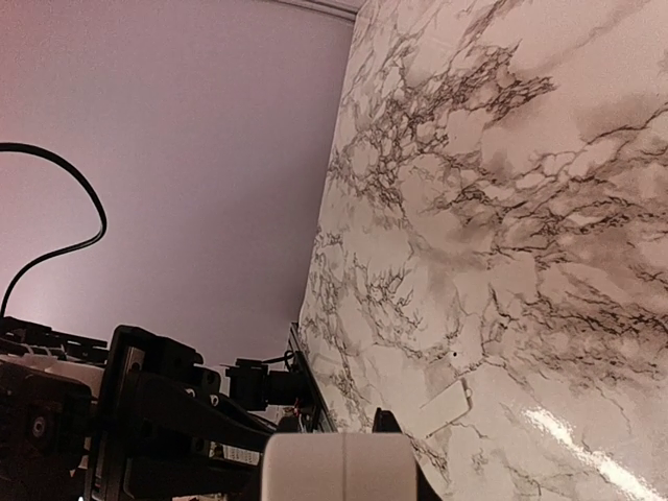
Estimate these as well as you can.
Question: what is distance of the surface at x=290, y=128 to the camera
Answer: 73.5cm

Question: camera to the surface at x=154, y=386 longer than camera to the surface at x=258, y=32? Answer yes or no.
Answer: no

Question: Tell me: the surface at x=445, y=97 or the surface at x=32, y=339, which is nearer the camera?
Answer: the surface at x=32, y=339

